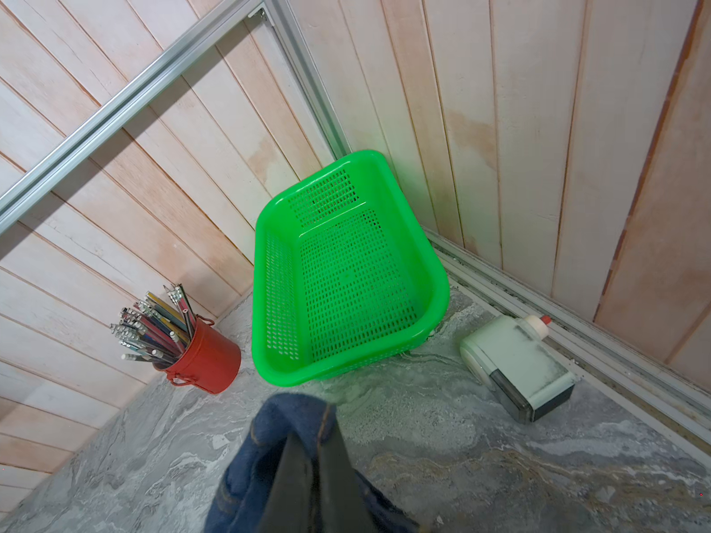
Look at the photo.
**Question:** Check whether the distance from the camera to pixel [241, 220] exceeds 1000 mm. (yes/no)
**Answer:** no

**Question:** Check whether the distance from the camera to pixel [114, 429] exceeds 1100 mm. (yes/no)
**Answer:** no

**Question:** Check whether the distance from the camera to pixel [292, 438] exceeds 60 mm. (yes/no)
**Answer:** yes

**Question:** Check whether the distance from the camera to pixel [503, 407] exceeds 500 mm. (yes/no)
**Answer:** no

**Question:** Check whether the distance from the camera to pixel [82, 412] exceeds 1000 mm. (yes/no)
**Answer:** no

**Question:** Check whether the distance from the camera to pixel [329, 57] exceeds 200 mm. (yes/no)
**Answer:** yes

